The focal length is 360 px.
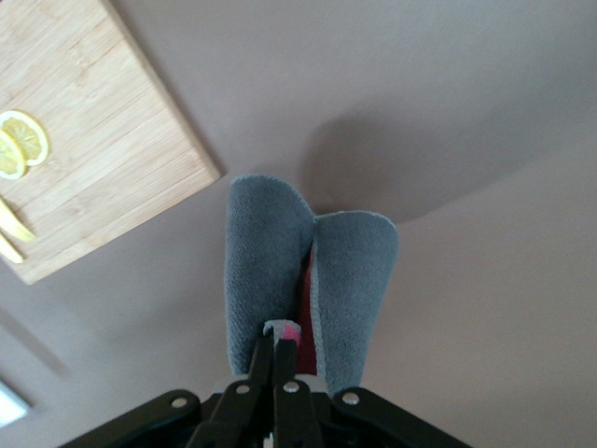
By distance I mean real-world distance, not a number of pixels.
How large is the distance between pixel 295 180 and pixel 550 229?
258 mm

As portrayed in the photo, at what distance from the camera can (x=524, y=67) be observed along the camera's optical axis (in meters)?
0.30

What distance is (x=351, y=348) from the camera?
175 millimetres

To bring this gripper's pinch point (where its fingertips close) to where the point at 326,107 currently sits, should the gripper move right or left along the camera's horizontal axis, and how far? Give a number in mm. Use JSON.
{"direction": "right", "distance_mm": 35}

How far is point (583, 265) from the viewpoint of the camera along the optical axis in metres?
0.36

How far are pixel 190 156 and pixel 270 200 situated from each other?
0.20 meters

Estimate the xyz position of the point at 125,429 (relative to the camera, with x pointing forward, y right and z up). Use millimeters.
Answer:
(96, -47, -55)

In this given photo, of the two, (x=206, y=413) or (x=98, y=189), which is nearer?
(x=206, y=413)

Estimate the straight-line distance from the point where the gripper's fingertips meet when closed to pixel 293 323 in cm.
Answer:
1.7

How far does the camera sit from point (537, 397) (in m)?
0.44

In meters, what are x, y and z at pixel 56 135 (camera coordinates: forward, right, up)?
(0.381, -0.260, 0.095)

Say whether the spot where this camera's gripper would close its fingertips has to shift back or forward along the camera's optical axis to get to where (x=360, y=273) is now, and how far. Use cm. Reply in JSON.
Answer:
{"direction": "forward", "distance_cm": 3.8}

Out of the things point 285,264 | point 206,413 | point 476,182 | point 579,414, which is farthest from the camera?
point 579,414

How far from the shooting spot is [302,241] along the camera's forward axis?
207 millimetres

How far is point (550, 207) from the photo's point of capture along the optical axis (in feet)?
1.13

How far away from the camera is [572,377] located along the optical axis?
0.42 meters

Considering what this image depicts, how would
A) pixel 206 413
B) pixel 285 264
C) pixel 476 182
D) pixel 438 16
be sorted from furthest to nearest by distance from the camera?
pixel 476 182
pixel 438 16
pixel 285 264
pixel 206 413

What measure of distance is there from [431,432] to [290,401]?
0.130 feet

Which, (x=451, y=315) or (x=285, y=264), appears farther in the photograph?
(x=451, y=315)

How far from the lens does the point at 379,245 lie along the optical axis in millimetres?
222

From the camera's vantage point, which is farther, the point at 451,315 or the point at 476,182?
the point at 451,315

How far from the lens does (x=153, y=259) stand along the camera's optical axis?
446 mm

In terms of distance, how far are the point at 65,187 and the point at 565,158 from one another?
1.688 feet

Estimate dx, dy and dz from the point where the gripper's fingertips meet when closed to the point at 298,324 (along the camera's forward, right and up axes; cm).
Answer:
(1.3, 0.9, 1.1)

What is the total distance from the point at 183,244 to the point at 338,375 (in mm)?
310

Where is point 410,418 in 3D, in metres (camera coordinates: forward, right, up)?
(0.099, 0.030, -0.053)

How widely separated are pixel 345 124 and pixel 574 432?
1.583 ft
